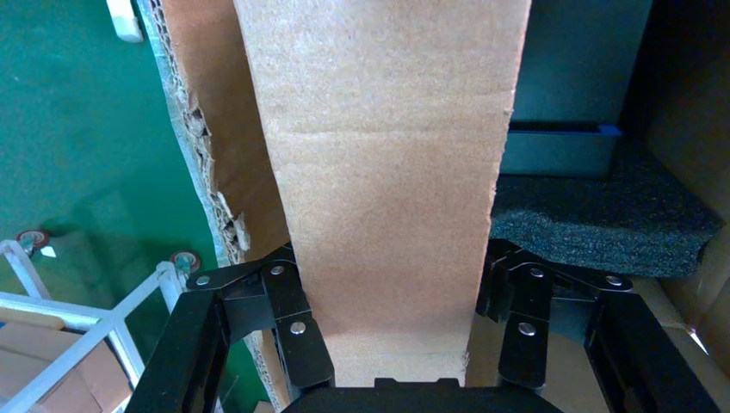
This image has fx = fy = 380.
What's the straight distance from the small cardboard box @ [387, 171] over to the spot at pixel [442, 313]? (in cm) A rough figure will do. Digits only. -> 5
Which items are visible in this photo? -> Cardboard, dark foam, a gripper, a wheeled white frame, and a green floor.
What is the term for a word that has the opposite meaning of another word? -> An antonym.
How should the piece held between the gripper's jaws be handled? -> Grip it gently to avoid creasing it.
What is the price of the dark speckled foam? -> The photo does not show its price, so I cannot tell.
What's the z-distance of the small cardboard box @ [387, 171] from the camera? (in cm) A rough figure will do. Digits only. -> 10
